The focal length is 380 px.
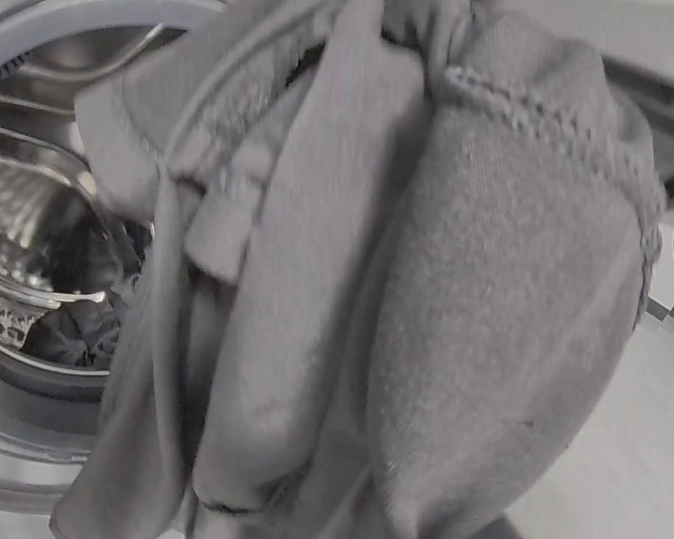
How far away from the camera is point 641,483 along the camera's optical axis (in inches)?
27.84

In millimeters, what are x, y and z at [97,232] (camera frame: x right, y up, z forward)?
(-336, 46, 502)

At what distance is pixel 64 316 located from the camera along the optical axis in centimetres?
43.4

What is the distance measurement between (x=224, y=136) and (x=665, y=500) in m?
1.196

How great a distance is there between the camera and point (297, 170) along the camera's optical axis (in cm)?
6.5

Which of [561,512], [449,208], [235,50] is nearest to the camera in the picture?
[449,208]

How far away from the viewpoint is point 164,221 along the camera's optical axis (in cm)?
8.8

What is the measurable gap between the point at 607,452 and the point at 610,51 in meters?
1.118

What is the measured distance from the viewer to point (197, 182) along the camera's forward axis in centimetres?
8.7

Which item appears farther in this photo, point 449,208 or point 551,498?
point 551,498

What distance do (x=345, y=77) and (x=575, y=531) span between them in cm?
90.1

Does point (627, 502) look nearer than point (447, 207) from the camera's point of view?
No

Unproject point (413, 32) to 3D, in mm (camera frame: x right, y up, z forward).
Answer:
(14, 48, 68)

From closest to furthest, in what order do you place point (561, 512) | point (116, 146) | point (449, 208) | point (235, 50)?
point (449, 208) < point (235, 50) < point (116, 146) < point (561, 512)

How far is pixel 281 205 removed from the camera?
6.7cm

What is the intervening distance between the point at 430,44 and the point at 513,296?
49 millimetres

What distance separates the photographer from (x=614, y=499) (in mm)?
663

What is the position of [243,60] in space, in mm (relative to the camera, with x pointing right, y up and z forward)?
(-22, 45, 77)

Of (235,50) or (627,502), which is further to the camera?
(627,502)

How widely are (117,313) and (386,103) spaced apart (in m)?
0.448

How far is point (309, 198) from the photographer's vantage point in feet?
0.215

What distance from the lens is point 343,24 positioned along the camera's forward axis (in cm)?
6.4

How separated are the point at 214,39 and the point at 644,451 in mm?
1291
